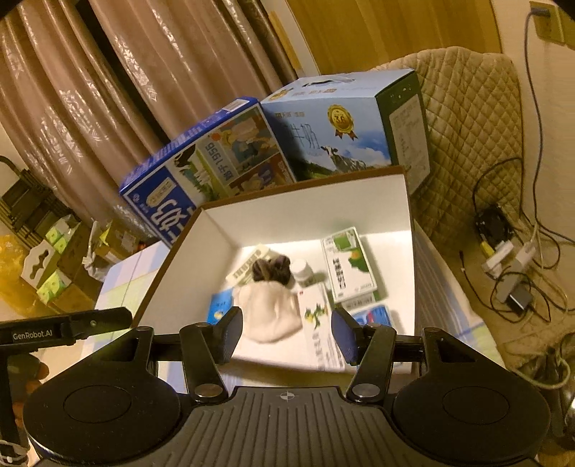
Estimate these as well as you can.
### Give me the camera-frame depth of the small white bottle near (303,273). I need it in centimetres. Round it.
36 cm

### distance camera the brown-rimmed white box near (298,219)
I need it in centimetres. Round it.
42 cm

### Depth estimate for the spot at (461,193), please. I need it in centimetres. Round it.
57 cm

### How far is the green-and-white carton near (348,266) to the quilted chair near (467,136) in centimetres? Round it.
47 cm

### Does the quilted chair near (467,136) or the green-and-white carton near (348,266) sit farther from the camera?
the quilted chair

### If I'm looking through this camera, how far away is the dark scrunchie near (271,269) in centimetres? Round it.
38 cm

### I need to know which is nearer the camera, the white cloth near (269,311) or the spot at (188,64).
the white cloth near (269,311)

